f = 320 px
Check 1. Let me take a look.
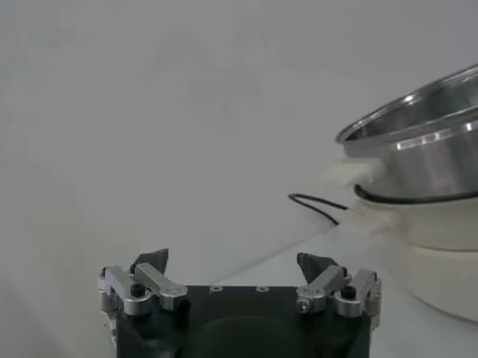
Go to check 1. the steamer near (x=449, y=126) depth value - 27.5 centimeters.
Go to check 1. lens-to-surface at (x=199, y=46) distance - 62.9 centimeters.
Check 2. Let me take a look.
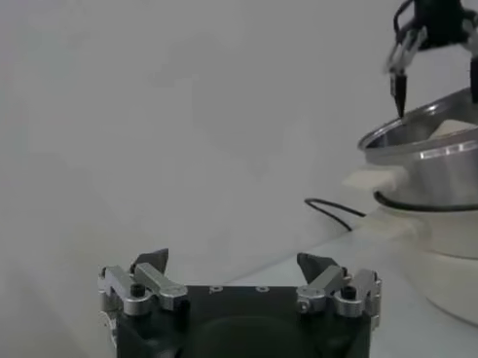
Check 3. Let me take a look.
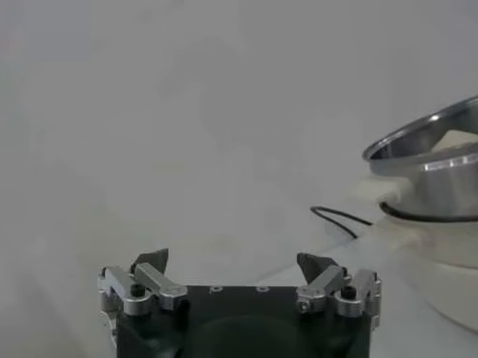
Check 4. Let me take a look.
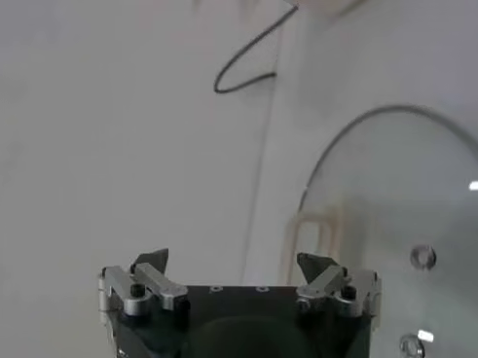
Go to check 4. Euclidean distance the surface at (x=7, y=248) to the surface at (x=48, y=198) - 10.4 centimeters.
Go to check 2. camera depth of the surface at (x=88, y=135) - 61.5 centimeters.
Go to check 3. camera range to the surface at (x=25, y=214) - 61.3 centimeters.
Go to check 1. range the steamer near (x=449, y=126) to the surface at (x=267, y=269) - 45.3 centimeters.
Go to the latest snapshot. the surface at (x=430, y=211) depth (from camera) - 26.3 centimeters.
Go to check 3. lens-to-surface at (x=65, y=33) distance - 60.5 centimeters.
